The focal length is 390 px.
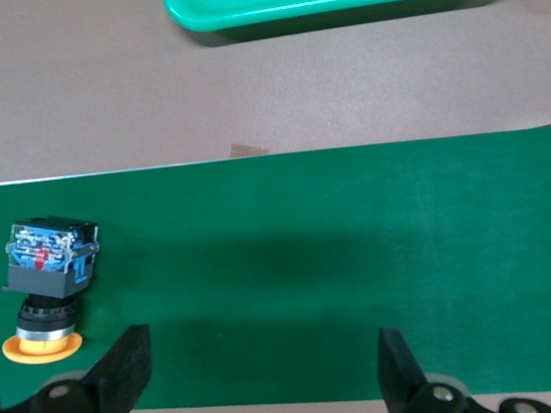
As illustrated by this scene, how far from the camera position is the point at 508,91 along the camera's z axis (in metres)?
0.266

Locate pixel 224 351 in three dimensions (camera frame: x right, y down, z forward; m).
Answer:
(-0.030, 0.086, 0.234)

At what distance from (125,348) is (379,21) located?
0.261 m

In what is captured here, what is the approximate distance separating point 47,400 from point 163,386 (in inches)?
5.84

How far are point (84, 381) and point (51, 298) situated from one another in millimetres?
132

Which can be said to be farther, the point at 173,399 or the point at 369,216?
the point at 173,399

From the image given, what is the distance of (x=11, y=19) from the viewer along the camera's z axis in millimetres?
308

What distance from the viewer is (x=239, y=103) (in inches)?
11.51

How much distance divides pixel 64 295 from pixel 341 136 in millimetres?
204

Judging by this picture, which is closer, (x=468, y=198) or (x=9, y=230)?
(x=468, y=198)

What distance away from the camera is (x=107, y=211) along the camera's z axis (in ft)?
0.774

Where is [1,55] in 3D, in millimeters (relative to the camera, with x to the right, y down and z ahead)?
(-217, -120, 312)

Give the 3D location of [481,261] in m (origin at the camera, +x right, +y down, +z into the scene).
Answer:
(0.115, 0.031, 0.212)

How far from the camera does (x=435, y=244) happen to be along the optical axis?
0.702 feet

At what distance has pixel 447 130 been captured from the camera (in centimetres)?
27.5

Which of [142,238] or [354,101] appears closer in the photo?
[142,238]

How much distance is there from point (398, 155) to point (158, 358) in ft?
0.611

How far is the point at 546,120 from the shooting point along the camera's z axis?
0.265m

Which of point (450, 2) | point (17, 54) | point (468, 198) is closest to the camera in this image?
point (468, 198)

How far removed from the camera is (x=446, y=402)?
0.326 ft

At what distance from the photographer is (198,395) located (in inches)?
9.38

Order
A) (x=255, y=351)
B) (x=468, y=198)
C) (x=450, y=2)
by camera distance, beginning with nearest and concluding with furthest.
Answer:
(x=468, y=198), (x=255, y=351), (x=450, y=2)

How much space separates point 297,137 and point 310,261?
0.347 ft
